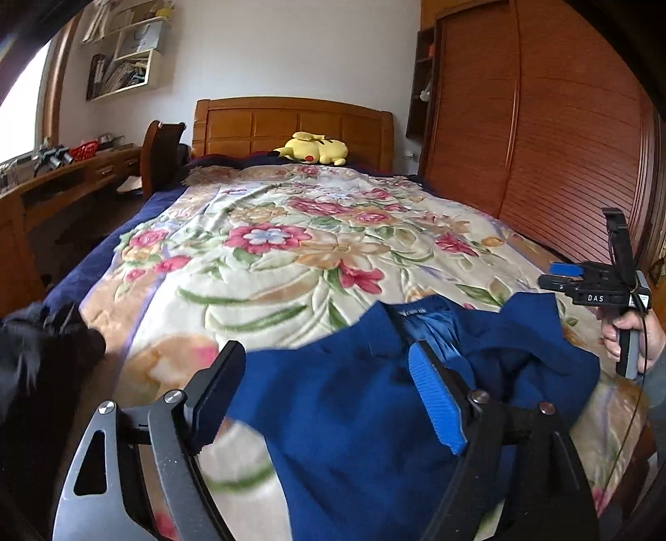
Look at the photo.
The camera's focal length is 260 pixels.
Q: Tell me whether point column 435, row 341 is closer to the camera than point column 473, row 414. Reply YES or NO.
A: NO
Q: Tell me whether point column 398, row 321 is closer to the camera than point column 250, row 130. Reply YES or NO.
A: YES
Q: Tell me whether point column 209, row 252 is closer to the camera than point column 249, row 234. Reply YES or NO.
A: YES
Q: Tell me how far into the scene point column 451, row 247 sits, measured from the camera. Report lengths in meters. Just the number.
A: 0.661
